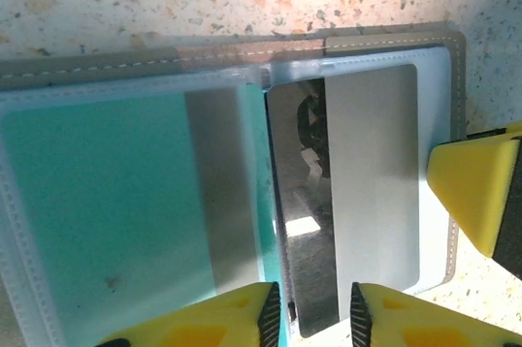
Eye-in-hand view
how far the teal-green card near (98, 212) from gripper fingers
roughly 58 mm
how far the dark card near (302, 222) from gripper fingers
roughly 36 mm
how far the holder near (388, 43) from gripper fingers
roughly 86 mm
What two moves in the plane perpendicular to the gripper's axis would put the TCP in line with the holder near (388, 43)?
24 mm right, 51 mm up
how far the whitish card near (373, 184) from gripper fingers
roughly 55 mm
